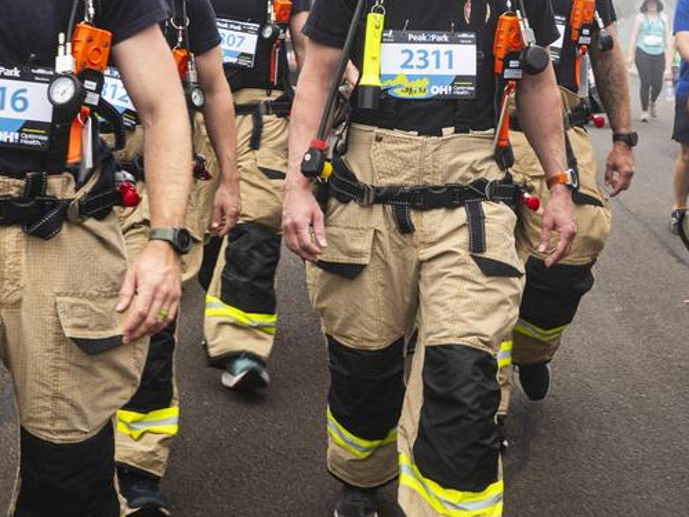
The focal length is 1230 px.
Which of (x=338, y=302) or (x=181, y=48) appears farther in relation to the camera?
(x=181, y=48)

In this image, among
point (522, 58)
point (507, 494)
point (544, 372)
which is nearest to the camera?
point (522, 58)

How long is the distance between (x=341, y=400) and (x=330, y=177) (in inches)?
28.8

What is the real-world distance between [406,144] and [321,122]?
11.5 inches

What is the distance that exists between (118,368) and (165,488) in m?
1.43

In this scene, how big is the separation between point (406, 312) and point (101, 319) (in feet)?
3.49

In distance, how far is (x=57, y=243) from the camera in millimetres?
3111

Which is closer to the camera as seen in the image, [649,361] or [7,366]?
[7,366]

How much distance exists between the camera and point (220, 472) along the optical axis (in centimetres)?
470

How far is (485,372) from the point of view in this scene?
351 cm

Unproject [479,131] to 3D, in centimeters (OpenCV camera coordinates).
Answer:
(43, -40, 387)

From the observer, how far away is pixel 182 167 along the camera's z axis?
10.6ft

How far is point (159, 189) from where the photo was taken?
3185mm

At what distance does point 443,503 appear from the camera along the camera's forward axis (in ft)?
11.4

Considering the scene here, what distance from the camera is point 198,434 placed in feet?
16.7

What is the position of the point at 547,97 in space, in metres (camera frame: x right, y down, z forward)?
(0.67, -0.54, 4.05)

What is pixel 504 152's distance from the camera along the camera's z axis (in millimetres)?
3910

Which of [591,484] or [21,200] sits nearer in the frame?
[21,200]

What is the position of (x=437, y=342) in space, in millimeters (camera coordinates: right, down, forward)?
(268, 243, 3555)

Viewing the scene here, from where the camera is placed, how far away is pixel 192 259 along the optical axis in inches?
210

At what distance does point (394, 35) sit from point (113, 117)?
38.0 inches

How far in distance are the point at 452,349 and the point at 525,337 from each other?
6.46 ft

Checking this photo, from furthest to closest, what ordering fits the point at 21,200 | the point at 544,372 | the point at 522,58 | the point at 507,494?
1. the point at 544,372
2. the point at 507,494
3. the point at 522,58
4. the point at 21,200
